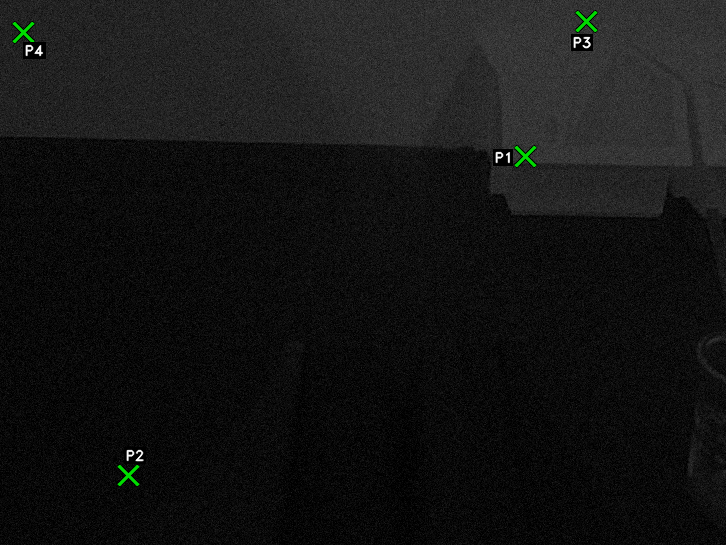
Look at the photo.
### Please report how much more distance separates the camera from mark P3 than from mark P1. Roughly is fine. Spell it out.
eighteen centimetres

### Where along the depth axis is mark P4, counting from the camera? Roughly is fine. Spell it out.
ninety-one centimetres

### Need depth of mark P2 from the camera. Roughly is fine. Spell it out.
forty-four centimetres

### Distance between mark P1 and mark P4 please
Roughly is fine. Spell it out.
fifty-three centimetres

